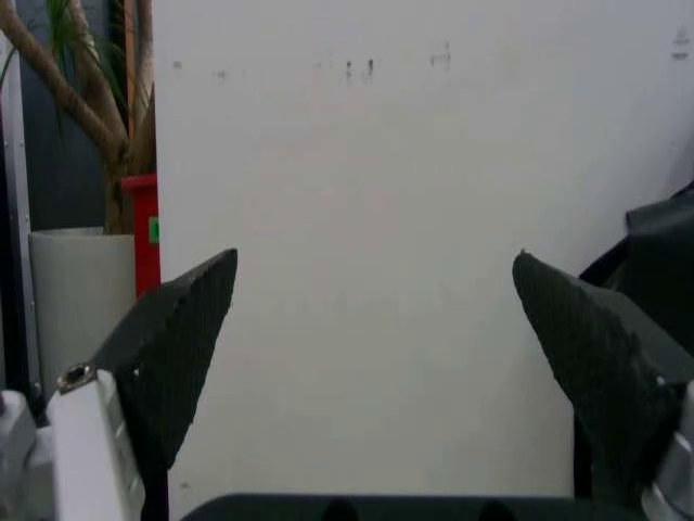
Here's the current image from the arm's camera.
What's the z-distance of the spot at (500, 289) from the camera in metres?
0.474 metres.
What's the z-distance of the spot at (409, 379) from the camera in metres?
0.501 metres.
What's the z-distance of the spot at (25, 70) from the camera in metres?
0.937 metres.
